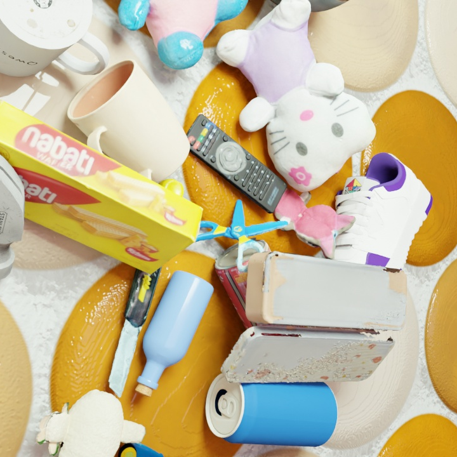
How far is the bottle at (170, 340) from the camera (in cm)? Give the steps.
Opposite edges: (194, 275), (142, 394)
Actual span parallel to the image plane ≈ 13.7 cm
Span in pixels = √((194 - 142)² + (394 - 275)²) = 130 px
Focal length ≈ 580 px
Depth = focal length × actual span / span in pixels = 580 × 13.7 / 130 = 61.1 cm
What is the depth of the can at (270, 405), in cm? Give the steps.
Opposite edges: (204, 406), (337, 418)
Actual span parallel to the image plane ≈ 15.4 cm
Span in pixels = √((337 - 204)² + (418 - 406)²) = 134 px
Depth = focal length × actual span / span in pixels = 580 × 15.4 / 134 = 66.7 cm
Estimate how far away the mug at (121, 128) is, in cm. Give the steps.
Opposite edges: (95, 77), (169, 177)
Actual span parallel to the image plane ≈ 12.1 cm
Span in pixels = √((169 - 95)² + (177 - 77)²) = 124 px
Depth = focal length × actual span / span in pixels = 580 × 12.1 / 124 = 56.6 cm
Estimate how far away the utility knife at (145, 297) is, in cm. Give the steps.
Opposite edges: (174, 179), (114, 392)
Actual span parallel to the image plane ≈ 23.2 cm
Span in pixels = √((174 - 114)² + (392 - 179)²) = 221 px
Depth = focal length × actual span / span in pixels = 580 × 23.2 / 221 = 60.9 cm
